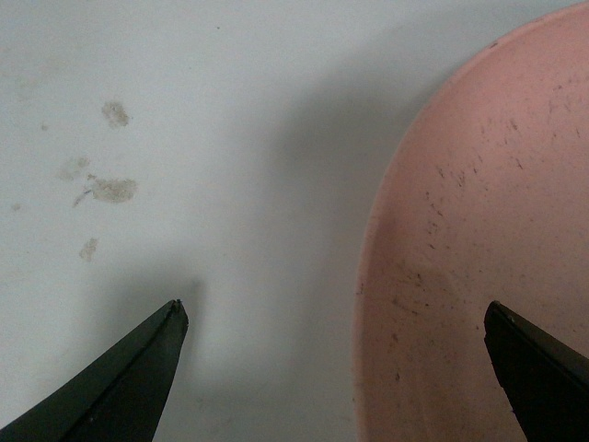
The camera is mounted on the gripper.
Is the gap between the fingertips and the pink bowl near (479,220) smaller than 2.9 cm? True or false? False
